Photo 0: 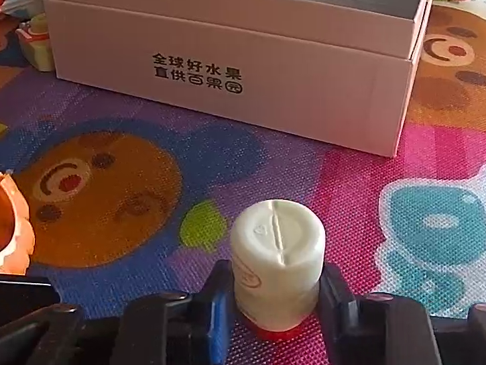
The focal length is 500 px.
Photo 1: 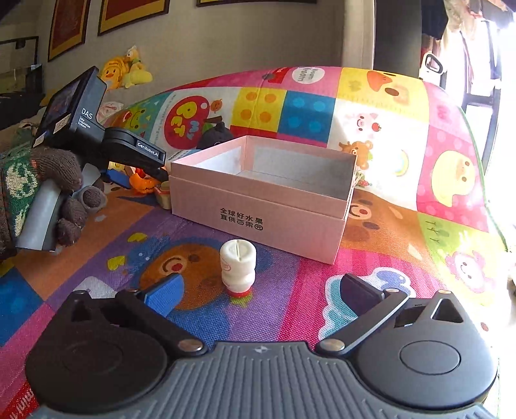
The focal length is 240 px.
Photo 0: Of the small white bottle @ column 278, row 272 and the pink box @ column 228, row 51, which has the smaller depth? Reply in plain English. It looks like the small white bottle is nearer.
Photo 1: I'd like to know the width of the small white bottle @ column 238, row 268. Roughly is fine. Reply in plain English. Looks like 25 mm.
